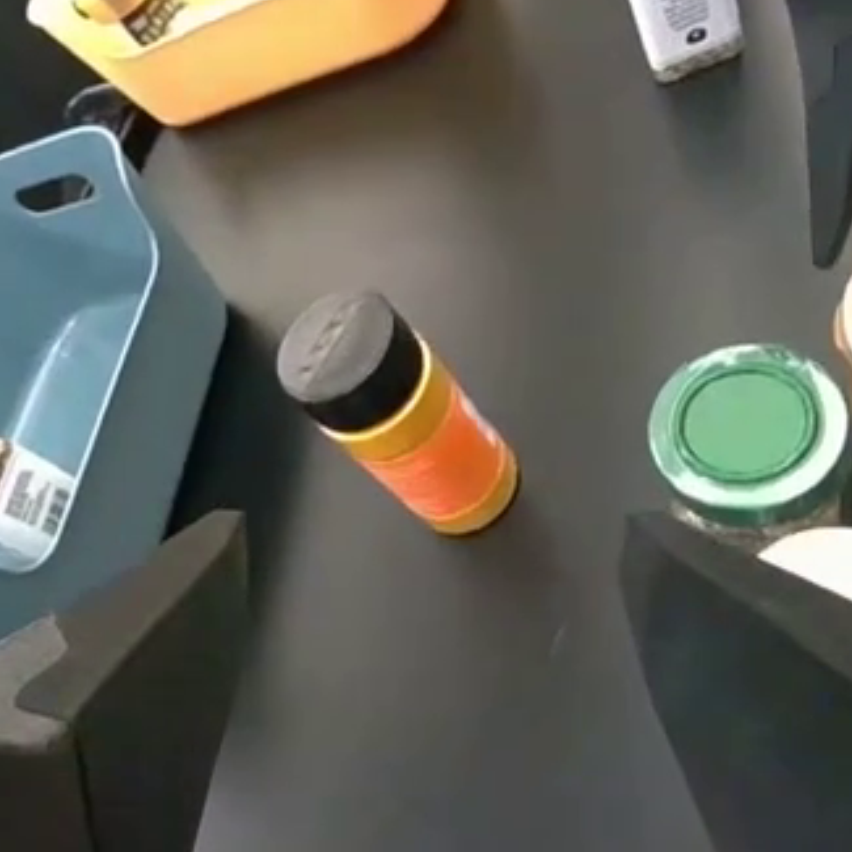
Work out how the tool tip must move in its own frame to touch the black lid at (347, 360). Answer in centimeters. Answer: left by 1.4, down by 2.7, forward by 16.2
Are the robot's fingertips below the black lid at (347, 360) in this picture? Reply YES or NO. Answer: YES
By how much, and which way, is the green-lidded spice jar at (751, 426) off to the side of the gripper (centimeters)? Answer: right by 8.2
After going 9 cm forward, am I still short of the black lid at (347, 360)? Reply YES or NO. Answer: YES
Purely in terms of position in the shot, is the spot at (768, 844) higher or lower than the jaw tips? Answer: lower
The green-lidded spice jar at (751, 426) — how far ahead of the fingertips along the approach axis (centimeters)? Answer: 8.8
